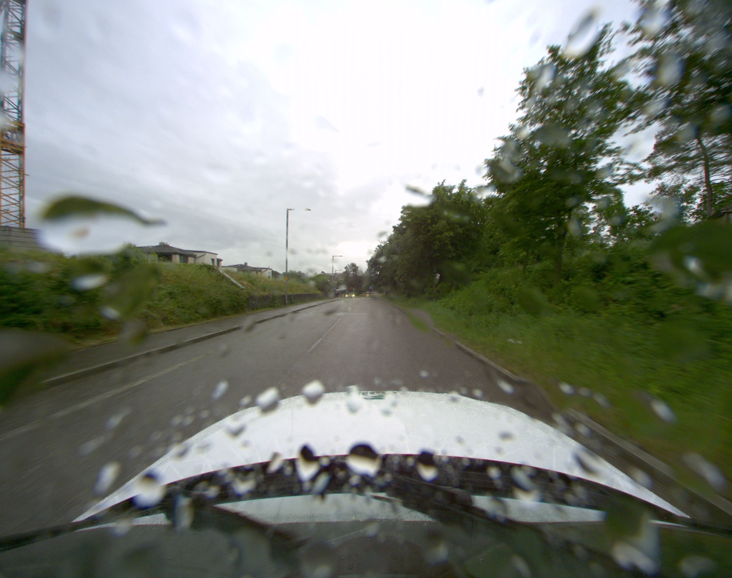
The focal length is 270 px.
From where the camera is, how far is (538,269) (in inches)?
452

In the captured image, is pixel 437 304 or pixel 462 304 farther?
pixel 437 304

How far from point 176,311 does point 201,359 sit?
5.97 meters

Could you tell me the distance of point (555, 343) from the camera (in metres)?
5.46

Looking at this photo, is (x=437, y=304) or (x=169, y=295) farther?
(x=437, y=304)

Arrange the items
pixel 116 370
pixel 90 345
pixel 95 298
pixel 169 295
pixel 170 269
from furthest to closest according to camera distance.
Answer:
pixel 170 269 → pixel 169 295 → pixel 95 298 → pixel 90 345 → pixel 116 370

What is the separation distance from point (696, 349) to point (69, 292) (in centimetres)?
1263

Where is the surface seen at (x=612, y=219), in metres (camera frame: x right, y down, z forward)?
(18.50, -5.13, 21.03)

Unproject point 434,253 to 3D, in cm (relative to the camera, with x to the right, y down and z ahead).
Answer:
(442, -234, 1902)

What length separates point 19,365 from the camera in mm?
5339

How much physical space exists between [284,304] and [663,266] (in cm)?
2188

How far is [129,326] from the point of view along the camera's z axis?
8295mm

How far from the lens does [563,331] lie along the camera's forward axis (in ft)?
18.3

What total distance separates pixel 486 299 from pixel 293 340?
23.8 feet

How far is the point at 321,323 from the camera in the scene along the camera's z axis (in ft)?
38.3

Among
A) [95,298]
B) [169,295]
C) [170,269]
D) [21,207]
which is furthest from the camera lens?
[21,207]

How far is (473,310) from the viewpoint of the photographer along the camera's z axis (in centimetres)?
1119

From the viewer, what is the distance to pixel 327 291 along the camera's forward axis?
166 ft

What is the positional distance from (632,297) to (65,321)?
13.0m

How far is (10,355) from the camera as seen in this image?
5.39 m

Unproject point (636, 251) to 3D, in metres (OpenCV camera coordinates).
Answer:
(7.73, -1.03, 7.96)

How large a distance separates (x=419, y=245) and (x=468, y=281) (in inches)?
221

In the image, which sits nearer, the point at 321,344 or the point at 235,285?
the point at 321,344
